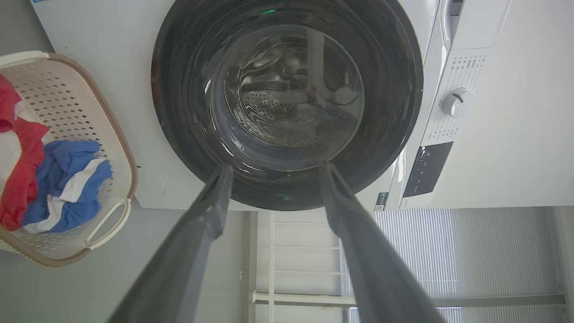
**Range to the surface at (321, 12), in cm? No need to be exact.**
34 centimeters

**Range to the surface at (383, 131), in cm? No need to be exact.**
42 centimeters

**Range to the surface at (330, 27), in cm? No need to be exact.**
37 centimeters

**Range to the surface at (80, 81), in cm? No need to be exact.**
37 centimeters

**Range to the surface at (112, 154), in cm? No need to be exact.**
46 centimeters

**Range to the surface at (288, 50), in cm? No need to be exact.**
42 centimeters

